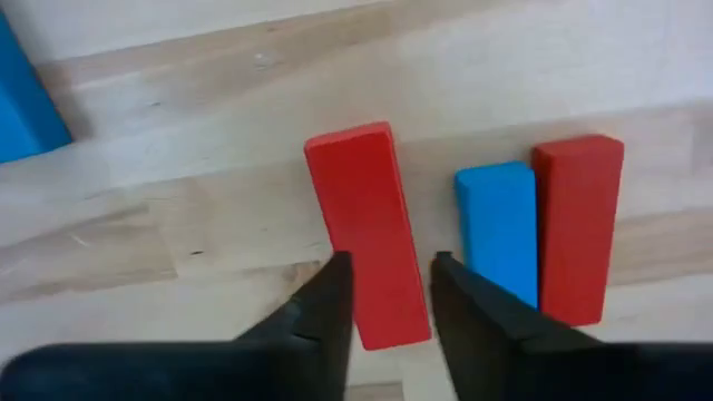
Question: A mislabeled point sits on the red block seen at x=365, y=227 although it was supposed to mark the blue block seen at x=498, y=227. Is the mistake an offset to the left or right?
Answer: Left

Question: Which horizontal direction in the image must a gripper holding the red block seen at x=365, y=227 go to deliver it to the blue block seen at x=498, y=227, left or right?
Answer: Right

